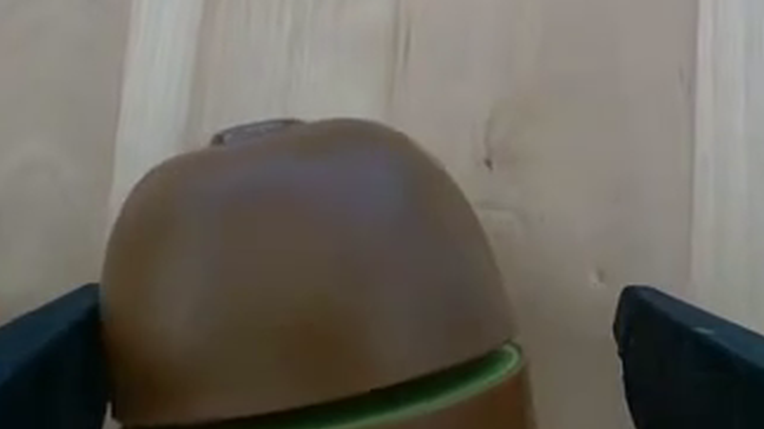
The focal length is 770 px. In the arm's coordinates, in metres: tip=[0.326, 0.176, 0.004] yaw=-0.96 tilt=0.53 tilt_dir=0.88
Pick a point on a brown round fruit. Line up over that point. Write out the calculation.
Brown round fruit: at (307, 347)
Spot straight below the gripper: (372, 319)
Gap right in the picture ~ -0.005 m
Gap up in the picture ~ -0.002 m
Picture right, in the arm's axes = (cos(yaw), sin(yaw)) = (cos(-0.96), sin(-0.96)) = (0.574, -0.819)
Picture up, in the arm's axes = (-sin(yaw), cos(yaw)) = (0.819, 0.574)
Move = gap right * picture right + gap up * picture up = -0.005 * (0.574, -0.819) + (-0.002) * (0.819, 0.574) = (-0.005, 0.003) m
Target = tip + move = (0.326, 0.176) + (-0.005, 0.003) = (0.321, 0.179) m
Length of the move = sqrt((-0.005)**2 + 0.003**2) = 0.006 m
Lined up before the move (within 0.02 m)? 0.006 < 0.02, so yes
